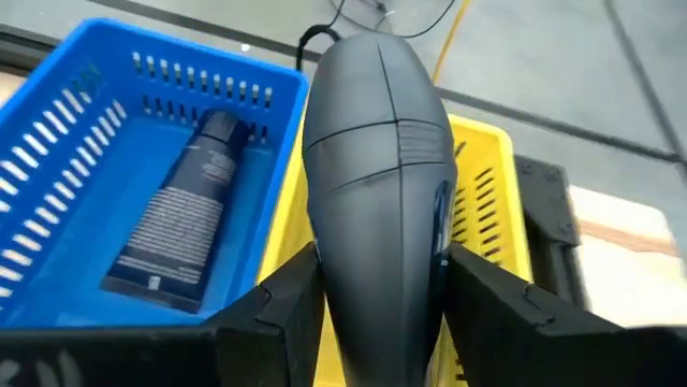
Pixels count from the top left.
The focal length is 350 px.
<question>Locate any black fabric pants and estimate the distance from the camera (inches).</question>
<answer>no black fabric pants visible</answer>
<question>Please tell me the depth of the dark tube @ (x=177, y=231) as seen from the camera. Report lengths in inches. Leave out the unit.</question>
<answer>6.7</answer>
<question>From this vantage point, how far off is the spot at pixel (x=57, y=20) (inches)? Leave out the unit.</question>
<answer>51.3</answer>
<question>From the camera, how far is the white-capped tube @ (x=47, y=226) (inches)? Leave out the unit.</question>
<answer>not visible</answer>
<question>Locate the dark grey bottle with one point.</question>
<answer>(x=375, y=140)</answer>
